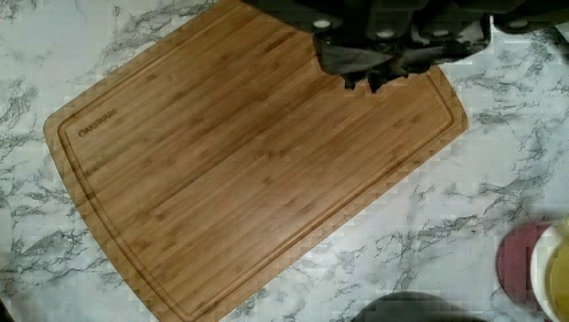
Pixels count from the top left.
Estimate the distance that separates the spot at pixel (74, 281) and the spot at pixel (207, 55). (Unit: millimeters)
approximately 289mm
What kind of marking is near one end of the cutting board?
There is a small line of dark lettering, like a brand name, near one end of the board.
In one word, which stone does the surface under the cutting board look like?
Marble
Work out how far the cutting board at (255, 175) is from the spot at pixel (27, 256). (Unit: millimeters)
approximately 267mm
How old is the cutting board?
The photo can't show how old the cutting board is.
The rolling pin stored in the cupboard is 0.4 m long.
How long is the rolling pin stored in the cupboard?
The rolling pin is 0.4 m long.
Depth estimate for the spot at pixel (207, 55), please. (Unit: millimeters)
approximately 481mm
